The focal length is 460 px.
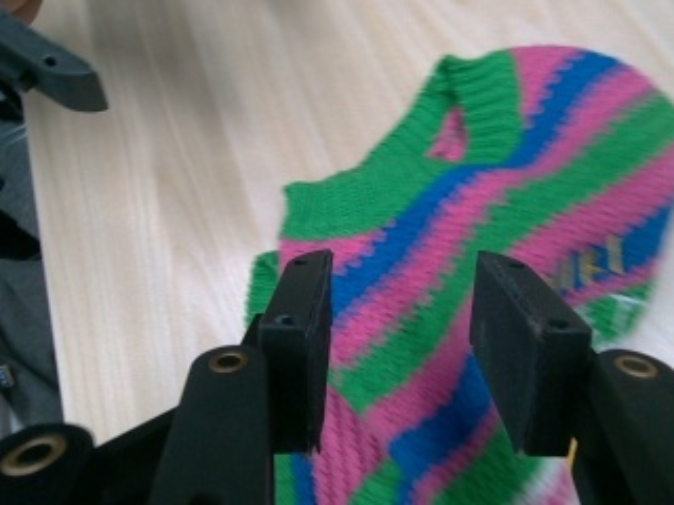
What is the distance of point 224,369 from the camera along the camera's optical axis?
0.215ft

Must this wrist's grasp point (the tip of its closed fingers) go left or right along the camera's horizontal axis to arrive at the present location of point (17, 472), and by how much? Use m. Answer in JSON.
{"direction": "left", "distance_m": 0.048}

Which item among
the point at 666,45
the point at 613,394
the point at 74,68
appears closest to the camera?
the point at 613,394

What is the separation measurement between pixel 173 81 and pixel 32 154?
87mm

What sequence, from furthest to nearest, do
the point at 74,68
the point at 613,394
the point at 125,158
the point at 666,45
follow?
the point at 125,158
the point at 666,45
the point at 74,68
the point at 613,394

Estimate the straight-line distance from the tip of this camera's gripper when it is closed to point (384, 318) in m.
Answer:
0.06

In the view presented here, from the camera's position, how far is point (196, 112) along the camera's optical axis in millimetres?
236

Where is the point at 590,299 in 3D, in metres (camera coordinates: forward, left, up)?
(0.153, -0.087, -0.016)

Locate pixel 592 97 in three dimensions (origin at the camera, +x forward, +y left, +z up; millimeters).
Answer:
(165, -95, 57)

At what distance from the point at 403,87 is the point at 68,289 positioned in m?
0.18

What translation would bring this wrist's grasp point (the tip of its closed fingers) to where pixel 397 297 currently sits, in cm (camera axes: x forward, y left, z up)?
(5.3, -0.8, -1.0)

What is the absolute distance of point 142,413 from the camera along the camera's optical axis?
0.19 m

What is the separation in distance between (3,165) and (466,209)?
1403mm

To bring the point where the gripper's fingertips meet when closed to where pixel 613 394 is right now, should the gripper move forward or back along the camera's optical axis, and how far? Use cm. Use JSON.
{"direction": "back", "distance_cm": 5.2}

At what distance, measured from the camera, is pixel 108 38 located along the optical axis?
0.27m

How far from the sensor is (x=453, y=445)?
0.14 meters

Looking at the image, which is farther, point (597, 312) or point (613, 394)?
point (597, 312)

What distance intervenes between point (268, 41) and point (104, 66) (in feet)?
0.33

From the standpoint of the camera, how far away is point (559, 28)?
20.0cm

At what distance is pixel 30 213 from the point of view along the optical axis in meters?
1.14

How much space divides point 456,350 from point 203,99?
17.8cm

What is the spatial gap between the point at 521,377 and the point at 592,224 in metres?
0.10

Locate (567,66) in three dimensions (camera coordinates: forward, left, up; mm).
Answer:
(170, -88, 71)

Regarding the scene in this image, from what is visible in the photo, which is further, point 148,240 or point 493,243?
point 148,240

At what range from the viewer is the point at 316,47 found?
0.23 m

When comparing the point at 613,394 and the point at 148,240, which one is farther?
the point at 148,240

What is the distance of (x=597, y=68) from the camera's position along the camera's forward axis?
16.7cm
